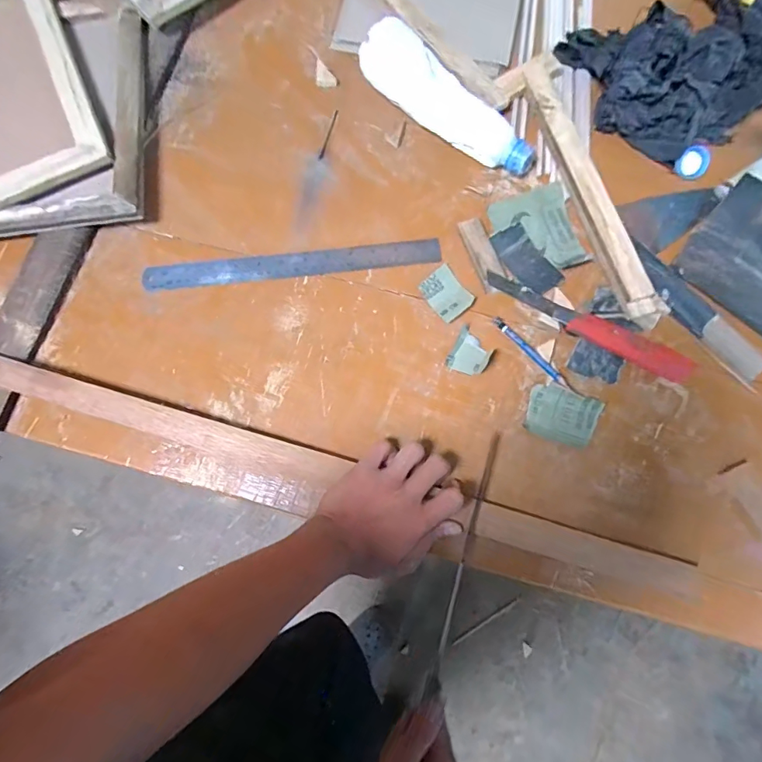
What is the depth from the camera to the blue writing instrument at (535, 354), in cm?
46.0
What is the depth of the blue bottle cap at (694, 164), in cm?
50.1
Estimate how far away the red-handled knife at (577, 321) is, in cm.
45.9
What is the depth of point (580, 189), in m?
0.47
